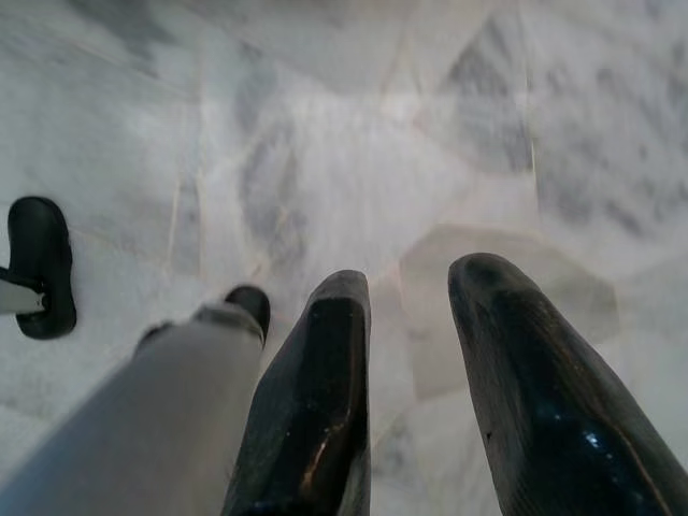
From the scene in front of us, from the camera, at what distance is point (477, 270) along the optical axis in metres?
0.088

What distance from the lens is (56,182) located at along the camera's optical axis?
583mm

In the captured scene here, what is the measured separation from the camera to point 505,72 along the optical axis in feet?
2.079

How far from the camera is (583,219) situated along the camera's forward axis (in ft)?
2.202

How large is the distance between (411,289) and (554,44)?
42.0 cm

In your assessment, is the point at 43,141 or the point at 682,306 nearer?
the point at 43,141

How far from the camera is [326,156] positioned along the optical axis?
0.619 metres

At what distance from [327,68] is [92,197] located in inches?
14.49

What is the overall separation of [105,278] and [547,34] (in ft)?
2.387

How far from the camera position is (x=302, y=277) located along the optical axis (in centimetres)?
63.5

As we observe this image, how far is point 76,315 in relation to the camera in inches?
23.86

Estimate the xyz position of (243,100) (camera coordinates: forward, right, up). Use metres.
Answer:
(0.599, -0.138, 0.210)

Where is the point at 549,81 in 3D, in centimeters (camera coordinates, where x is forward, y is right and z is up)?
(64.1, 30.8, 25.4)

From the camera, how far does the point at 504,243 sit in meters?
0.663

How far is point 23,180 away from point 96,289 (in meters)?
0.173

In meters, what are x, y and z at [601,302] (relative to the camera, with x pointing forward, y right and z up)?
(0.693, 0.416, -0.082)

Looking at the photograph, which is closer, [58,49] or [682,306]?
[58,49]

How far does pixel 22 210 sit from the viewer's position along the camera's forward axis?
568 mm

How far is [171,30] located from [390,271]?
450 mm

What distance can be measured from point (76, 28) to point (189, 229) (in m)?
0.297
